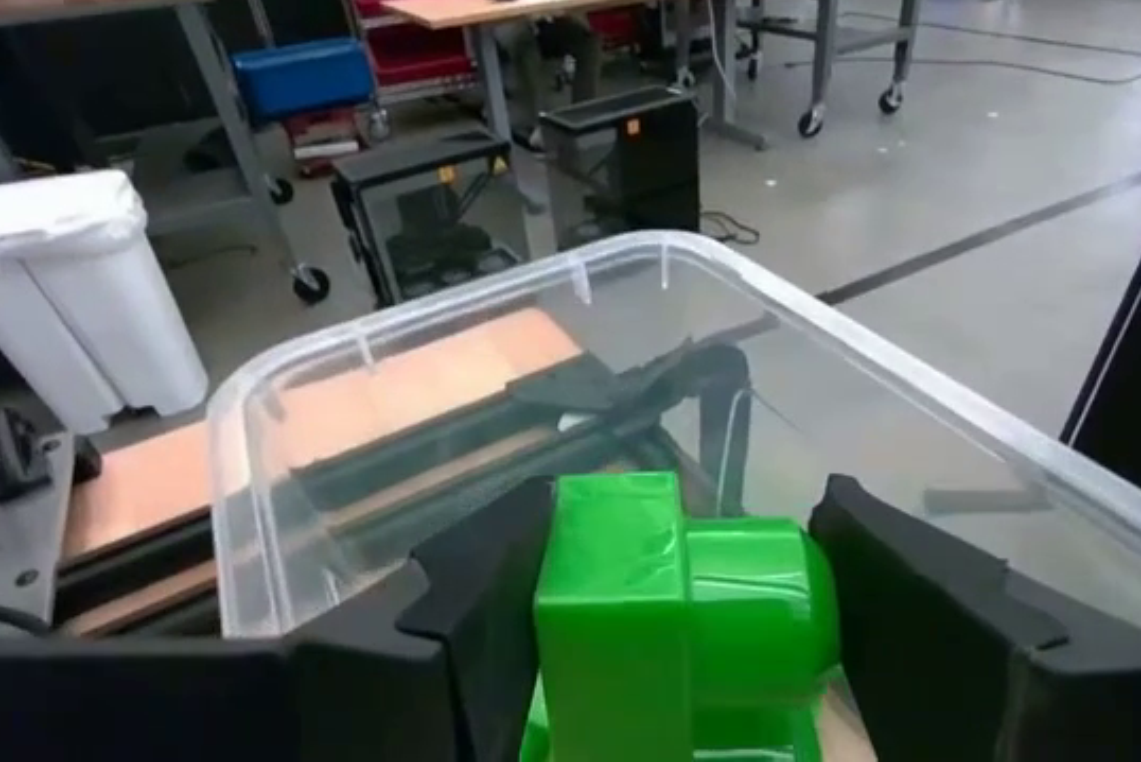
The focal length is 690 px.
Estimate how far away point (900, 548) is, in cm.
7.9
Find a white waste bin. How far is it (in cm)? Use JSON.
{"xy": [56, 281], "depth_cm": 158.1}
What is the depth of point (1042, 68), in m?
3.991
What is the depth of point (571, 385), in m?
0.323
